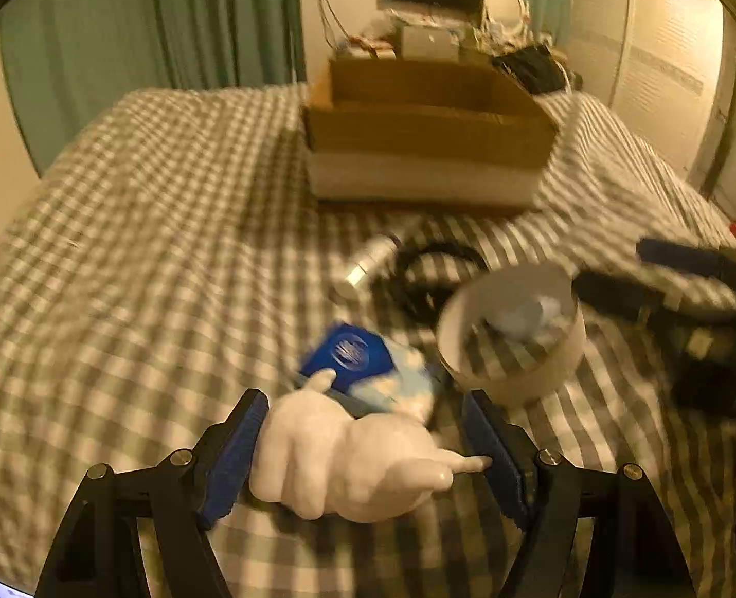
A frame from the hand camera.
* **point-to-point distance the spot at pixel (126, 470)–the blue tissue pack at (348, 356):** 4.8 inches.
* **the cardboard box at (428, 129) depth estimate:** 8.3 inches.
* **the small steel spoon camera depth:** Not found.
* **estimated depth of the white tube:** 8.9 inches.
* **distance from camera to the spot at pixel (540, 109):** 8.8 inches.
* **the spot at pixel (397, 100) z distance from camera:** 13.5 inches.
